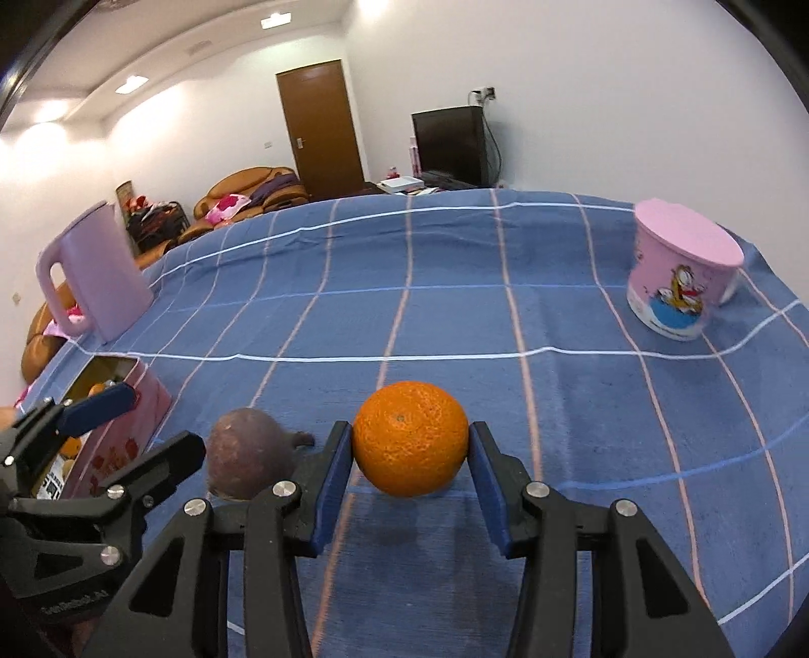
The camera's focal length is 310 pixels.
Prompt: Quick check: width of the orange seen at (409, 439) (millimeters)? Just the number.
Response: 42

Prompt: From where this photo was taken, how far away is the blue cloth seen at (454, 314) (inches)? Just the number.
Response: 9.2

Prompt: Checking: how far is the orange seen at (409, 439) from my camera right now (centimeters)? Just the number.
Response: 10.2

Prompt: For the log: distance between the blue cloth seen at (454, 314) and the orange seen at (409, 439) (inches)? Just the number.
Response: 5.8

